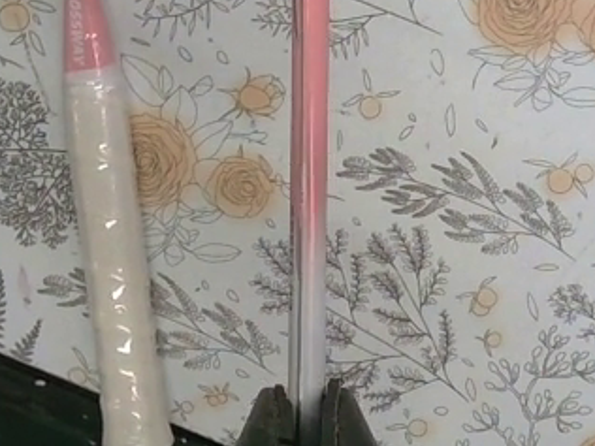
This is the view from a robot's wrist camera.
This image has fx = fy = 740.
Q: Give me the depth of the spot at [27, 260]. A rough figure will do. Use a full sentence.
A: The depth of the spot at [27, 260] is 33 centimeters.
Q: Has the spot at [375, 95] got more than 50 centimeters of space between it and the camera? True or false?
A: False
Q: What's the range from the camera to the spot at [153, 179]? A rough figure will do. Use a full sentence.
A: As far as I can tell, the spot at [153, 179] is 32 centimeters from the camera.
